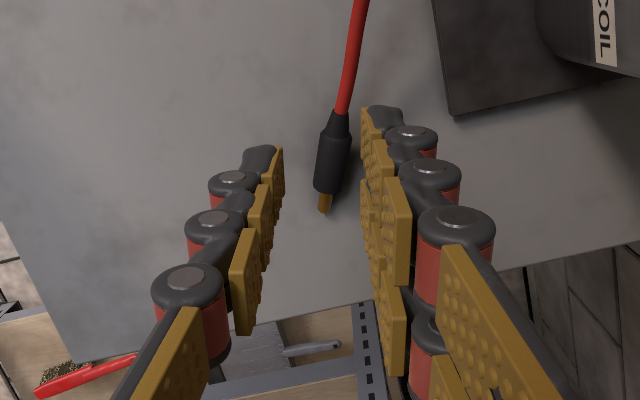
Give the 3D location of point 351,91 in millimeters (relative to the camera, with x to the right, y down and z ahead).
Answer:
(15, -53, 258)

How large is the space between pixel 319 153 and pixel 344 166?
0.049 ft

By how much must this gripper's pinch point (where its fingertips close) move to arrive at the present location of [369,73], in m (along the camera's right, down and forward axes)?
(0.026, -0.065, 0.112)

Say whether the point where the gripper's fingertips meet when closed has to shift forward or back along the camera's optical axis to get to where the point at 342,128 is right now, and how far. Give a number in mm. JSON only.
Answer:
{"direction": "forward", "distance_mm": 98}

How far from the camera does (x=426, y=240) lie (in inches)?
3.97

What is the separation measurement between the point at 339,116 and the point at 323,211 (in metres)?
0.061

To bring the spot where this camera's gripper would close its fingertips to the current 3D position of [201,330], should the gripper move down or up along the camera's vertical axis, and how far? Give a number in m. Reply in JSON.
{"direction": "down", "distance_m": 0.028}

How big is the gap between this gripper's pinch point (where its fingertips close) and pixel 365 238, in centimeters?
2.1

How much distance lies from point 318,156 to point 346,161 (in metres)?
0.015

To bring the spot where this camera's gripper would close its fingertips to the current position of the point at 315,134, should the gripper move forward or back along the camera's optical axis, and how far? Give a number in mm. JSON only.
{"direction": "forward", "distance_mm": 124}

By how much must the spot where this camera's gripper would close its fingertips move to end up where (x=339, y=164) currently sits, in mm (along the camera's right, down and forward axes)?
(10, -16, 108)

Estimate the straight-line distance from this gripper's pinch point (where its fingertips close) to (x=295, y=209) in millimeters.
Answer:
141

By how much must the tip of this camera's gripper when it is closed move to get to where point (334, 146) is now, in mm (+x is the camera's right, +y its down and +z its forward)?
(7, -25, 101)

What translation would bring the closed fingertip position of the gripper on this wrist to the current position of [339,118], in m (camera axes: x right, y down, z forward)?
(0.009, -0.038, 0.096)

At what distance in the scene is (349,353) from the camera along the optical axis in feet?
4.029

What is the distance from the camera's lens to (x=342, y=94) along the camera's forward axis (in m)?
0.258

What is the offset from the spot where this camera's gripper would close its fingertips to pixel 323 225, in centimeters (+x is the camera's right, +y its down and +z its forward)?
(0.1, 1.7, 14.3)

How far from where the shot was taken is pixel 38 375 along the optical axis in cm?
126.1

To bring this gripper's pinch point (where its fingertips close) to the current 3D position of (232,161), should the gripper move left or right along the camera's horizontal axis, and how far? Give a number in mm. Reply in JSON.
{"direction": "left", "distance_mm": 50}

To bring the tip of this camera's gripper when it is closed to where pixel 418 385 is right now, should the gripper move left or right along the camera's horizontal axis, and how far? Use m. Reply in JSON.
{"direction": "right", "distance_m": 0.021}
